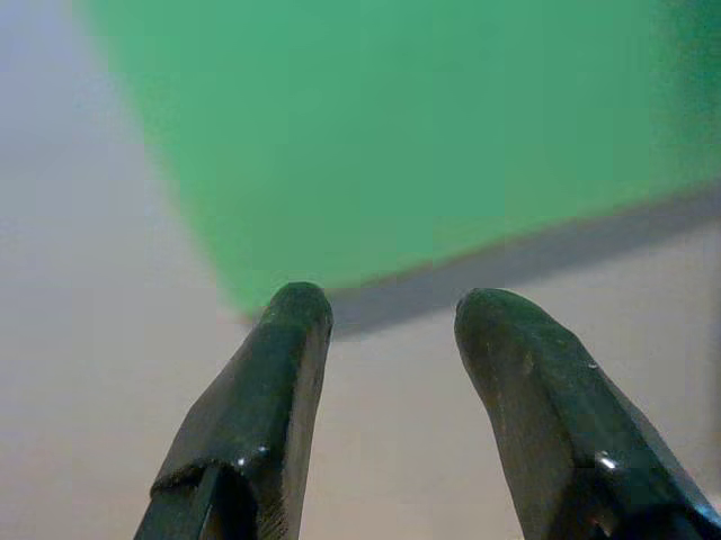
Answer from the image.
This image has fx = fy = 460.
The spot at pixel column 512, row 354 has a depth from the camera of 7.5 centimetres.
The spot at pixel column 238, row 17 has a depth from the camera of 18.4 centimetres.
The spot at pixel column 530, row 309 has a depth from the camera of 8.0 centimetres.
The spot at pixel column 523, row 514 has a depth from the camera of 7.3 centimetres.
